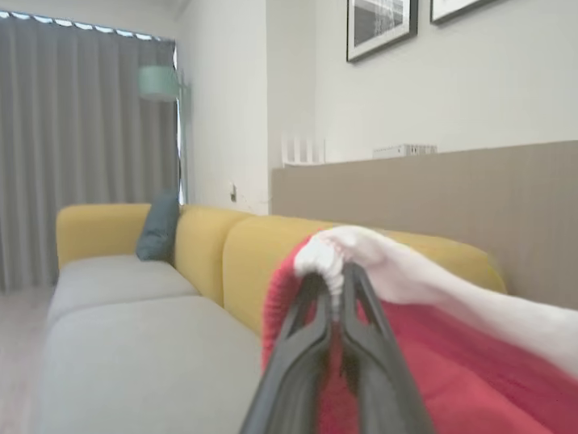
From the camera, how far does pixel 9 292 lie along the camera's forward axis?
3226mm

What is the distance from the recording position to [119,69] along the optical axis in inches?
141.61

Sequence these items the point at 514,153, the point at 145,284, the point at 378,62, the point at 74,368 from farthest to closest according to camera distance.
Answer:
the point at 145,284 > the point at 378,62 > the point at 74,368 > the point at 514,153

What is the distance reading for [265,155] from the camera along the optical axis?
2.048 metres

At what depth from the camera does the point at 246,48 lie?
7.348ft

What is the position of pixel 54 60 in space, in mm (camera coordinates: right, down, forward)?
(-1854, -1243, 3368)

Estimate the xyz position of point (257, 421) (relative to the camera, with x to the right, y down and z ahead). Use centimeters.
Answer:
(-0.5, 3.2, 6.1)

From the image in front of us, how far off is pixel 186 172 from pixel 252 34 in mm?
1703

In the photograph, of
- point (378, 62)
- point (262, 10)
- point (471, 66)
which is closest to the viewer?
point (471, 66)

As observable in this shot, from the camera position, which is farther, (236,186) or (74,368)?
(236,186)

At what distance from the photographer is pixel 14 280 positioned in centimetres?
331.8

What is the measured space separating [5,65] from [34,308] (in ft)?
6.118

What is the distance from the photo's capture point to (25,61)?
10.736 feet

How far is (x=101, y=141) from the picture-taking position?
11.677ft

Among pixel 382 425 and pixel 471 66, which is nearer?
pixel 382 425

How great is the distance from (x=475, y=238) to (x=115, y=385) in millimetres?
879

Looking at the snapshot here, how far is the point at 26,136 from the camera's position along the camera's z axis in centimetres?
330.3

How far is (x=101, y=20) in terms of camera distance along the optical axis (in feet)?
11.471

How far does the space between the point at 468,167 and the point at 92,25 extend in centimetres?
357.1

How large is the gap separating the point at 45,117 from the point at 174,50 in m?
1.235

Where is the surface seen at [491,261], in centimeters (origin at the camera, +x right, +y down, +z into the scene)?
(41.9, 9.1, 77.6)

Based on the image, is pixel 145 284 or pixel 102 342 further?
pixel 145 284

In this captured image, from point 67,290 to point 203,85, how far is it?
177.5 cm
